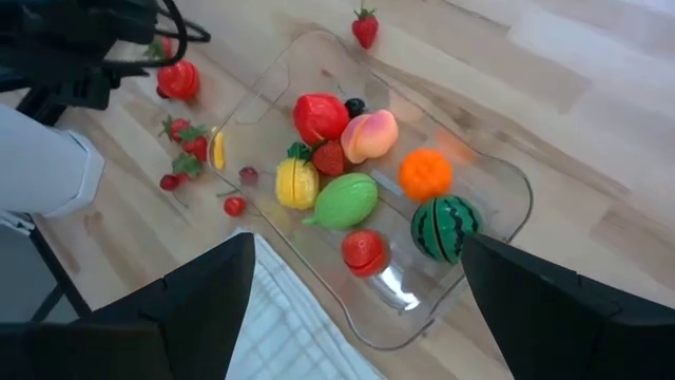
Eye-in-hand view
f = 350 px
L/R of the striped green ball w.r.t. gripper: right
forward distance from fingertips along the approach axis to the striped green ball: 164 mm
